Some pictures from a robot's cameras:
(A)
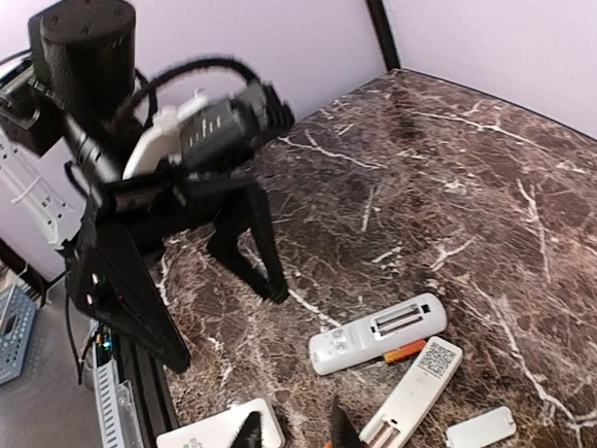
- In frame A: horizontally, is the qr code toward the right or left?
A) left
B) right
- B)
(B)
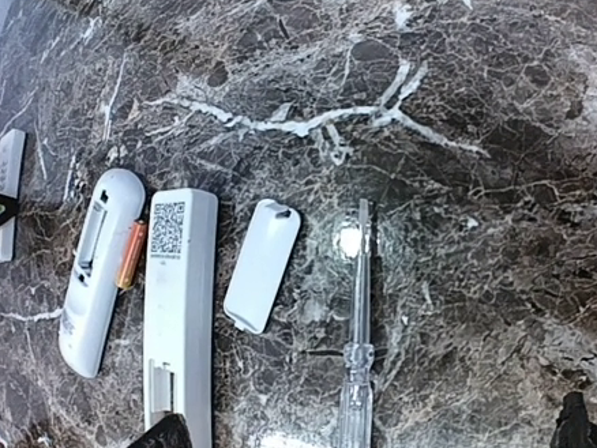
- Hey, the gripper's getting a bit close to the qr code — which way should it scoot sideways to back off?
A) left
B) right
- B)
